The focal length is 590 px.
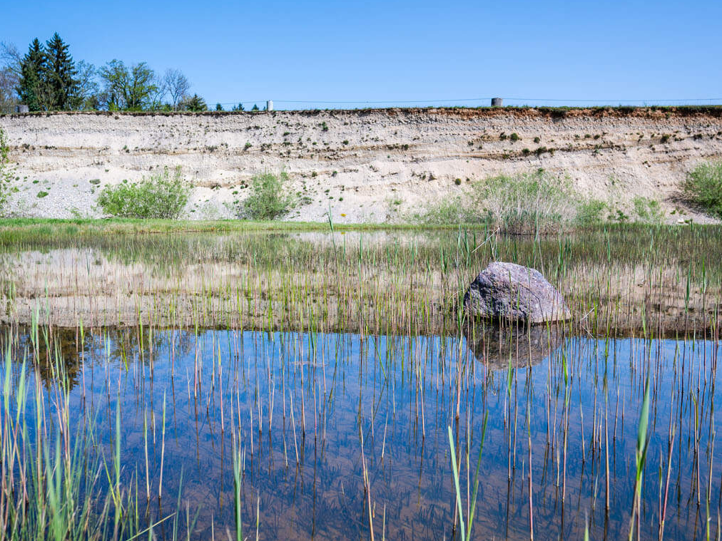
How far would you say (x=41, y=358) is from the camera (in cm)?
518

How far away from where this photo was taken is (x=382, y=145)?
1408 inches

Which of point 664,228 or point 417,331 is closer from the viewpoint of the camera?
point 417,331

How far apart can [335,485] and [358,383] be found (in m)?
1.60

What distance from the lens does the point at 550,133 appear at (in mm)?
34997

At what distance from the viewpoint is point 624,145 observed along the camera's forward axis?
34254 mm

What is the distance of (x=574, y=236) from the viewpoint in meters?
18.5

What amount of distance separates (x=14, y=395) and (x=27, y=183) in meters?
34.7

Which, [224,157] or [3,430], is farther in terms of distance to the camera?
[224,157]

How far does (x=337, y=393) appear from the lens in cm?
451

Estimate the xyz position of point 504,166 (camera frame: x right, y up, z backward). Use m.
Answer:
(8.16, 5.96, -34.35)

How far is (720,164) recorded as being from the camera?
101 feet

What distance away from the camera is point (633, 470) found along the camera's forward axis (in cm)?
342

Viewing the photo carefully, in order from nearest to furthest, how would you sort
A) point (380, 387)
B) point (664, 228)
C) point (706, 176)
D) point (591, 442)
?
point (591, 442)
point (380, 387)
point (664, 228)
point (706, 176)

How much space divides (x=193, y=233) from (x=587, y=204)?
1679cm

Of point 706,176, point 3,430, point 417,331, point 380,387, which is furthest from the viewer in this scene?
point 706,176

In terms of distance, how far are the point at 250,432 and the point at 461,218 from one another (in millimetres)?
24017

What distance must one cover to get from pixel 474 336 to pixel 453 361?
89 centimetres

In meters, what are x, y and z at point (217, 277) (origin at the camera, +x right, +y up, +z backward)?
(-2.33, -0.11, -9.50)

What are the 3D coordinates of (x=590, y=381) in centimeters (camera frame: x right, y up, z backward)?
(182, -89, -487)

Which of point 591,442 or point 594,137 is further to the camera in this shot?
point 594,137

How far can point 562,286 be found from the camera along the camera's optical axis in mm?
8971

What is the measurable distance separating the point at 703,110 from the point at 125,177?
33339mm
